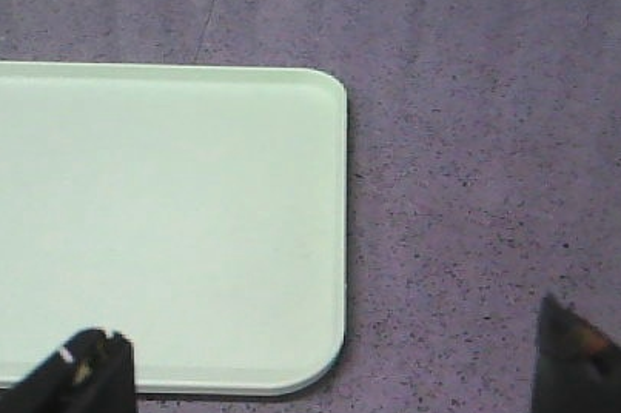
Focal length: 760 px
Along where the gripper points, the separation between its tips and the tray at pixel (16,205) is 11.7 inches.
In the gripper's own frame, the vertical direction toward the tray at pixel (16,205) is down.
